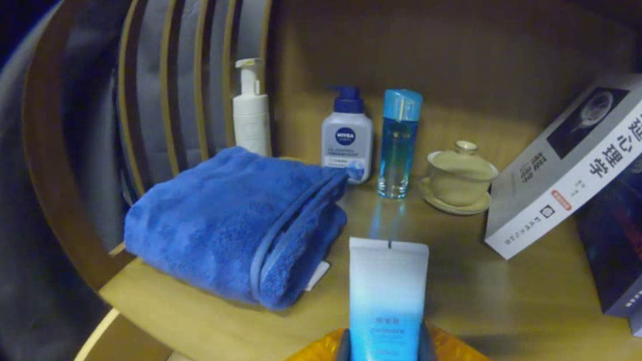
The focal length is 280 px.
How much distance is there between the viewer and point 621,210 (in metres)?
0.150

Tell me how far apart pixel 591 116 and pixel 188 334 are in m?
0.391

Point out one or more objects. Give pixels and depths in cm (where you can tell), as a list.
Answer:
- white pump bottle (251, 110): 32.8 cm
- saucer (455, 210): 26.6 cm
- dark blue cap (348, 105): 30.7 cm
- clear blue bottle (397, 143)
- folded blue towel (236, 223): 18.1 cm
- wooden countertop (518, 305): 15.6 cm

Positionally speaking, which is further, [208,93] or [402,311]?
[208,93]

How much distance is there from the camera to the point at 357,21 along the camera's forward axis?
320 mm

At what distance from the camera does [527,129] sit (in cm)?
28.6

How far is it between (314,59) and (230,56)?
11.9cm

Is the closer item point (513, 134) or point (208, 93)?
point (513, 134)

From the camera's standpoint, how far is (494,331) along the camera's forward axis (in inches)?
5.49

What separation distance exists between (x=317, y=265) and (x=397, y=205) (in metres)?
0.138

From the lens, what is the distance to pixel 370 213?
29.2 cm

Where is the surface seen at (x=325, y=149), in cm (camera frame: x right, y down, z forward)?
(0.5, -4.2, 34.0)

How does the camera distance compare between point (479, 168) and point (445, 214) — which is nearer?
point (479, 168)

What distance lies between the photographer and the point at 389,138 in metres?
0.287

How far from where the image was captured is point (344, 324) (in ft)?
0.531

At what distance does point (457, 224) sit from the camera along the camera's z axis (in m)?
0.266

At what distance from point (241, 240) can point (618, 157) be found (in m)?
0.274

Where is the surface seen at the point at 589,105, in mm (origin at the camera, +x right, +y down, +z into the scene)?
(260, -107, 183)
